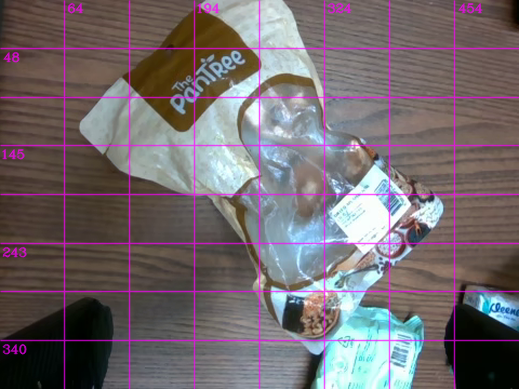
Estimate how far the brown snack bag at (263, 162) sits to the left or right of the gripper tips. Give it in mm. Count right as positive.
-7
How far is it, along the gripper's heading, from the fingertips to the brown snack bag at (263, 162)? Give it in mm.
140
